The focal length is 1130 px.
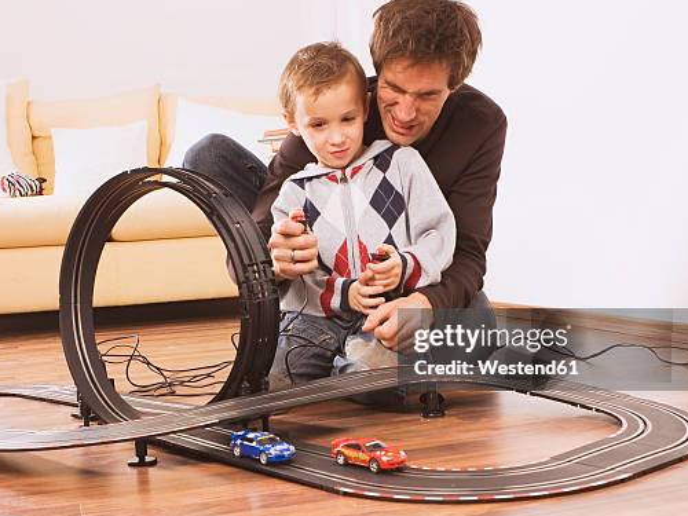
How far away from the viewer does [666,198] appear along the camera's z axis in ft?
9.85

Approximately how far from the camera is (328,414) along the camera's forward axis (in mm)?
2123

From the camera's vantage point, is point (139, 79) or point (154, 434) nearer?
point (154, 434)

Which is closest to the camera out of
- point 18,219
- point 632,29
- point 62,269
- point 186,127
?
point 62,269

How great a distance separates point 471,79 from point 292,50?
165cm

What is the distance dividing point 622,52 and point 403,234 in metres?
1.25

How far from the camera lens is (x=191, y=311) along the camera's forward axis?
4201 millimetres

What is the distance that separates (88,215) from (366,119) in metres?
0.58

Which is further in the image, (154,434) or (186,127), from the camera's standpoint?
(186,127)

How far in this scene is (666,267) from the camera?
302cm

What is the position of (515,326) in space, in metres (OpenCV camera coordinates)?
(0.48, 0.19, 3.19)

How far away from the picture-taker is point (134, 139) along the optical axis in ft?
14.7

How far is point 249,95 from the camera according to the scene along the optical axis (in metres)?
5.26

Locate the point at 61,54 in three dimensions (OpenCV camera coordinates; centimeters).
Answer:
(-125, -90, 496)

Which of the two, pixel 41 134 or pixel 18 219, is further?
pixel 41 134

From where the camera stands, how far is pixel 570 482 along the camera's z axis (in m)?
1.55

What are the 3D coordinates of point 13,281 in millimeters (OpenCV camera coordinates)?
(-1070, 76, 3630)

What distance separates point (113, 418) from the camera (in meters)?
1.90

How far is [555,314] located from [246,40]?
2.39m

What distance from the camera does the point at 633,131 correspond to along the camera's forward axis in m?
3.11

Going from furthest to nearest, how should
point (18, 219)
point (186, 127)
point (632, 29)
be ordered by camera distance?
point (186, 127)
point (18, 219)
point (632, 29)

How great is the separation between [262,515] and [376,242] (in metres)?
0.82

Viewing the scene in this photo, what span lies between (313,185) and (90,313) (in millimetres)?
505
